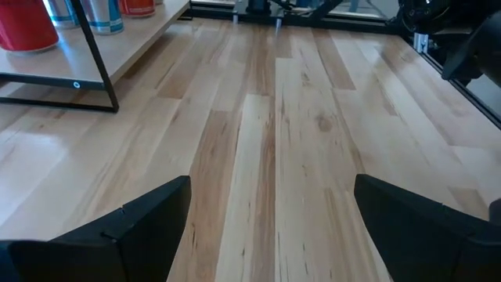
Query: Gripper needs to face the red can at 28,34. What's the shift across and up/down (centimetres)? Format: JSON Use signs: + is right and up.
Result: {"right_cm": -29.3, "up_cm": 7.6}
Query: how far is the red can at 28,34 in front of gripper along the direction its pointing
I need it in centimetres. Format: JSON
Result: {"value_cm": 24.6}
